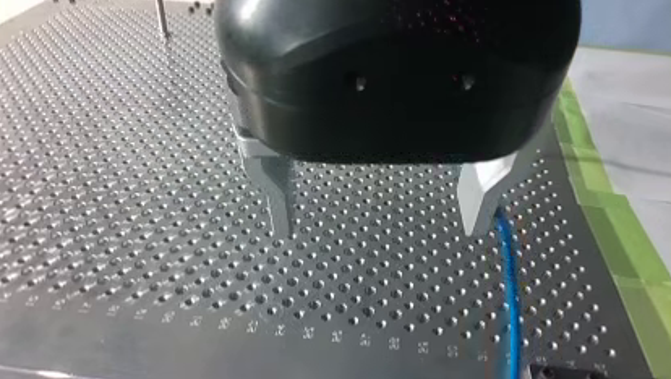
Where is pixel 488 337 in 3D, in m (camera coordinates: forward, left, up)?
(0.344, -0.108, -0.105)

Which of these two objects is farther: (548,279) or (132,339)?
(548,279)

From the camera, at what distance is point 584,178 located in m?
0.51

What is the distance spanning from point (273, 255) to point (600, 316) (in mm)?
254

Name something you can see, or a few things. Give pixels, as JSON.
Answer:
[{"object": "blue cable", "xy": [508, 295]}]

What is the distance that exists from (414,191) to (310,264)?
139 millimetres

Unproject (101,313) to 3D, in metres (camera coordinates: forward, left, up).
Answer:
(0.347, 0.165, -0.087)

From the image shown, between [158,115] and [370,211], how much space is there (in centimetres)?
28.2

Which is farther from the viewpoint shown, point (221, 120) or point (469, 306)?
point (221, 120)

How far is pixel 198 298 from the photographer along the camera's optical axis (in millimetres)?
360

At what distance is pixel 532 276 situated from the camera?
1.289ft

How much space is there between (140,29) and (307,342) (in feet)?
2.05

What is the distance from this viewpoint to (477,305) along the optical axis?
1.218 feet

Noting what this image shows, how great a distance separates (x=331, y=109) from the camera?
0.09m

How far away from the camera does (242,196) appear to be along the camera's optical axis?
0.46m

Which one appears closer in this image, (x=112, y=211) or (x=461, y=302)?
(x=461, y=302)

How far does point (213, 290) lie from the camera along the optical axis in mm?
368

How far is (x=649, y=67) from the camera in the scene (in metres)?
0.77
